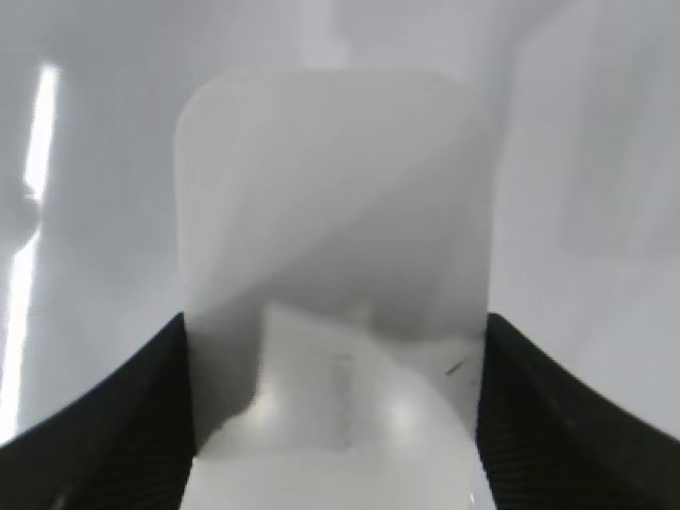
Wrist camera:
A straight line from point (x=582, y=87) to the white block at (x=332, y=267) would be 17.0 cm long.
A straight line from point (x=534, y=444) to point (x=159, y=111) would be 19.9 cm long.
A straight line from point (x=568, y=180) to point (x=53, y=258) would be 23.6 cm long.
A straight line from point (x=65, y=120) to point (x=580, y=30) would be 22.0 cm long.
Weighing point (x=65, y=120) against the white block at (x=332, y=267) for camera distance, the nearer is the white block at (x=332, y=267).
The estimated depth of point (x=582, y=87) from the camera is 22.1 cm.
